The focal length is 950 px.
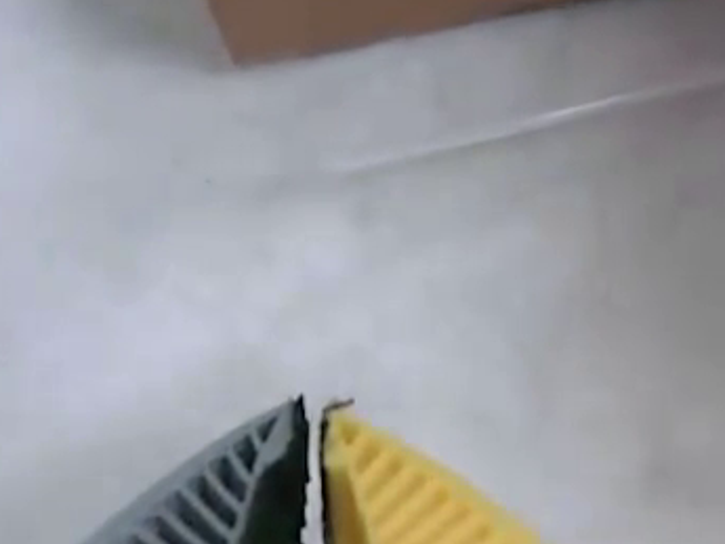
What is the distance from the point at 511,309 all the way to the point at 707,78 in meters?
0.070

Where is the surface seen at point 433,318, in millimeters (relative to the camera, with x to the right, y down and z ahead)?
(15, 10, 205)

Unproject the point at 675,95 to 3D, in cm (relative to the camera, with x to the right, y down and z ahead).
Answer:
(7.1, -4.0, 21.4)

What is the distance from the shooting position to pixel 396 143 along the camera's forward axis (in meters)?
0.219

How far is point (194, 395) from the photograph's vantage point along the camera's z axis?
0.673 ft

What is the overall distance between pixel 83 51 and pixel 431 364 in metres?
0.120

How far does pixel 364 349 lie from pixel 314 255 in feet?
0.082

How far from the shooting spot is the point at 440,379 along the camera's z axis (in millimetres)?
200

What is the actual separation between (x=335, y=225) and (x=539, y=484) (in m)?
0.072

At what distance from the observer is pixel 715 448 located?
0.624 ft

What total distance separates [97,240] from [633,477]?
0.129 metres

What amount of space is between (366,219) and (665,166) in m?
0.067

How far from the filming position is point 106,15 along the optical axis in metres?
0.244

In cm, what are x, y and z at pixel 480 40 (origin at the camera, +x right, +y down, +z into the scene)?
(2.8, -5.4, 22.3)

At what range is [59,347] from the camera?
8.40 inches

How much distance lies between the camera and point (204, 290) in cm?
21.3

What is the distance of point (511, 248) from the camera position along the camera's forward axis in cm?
20.8

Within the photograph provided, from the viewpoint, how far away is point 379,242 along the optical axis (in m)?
0.212
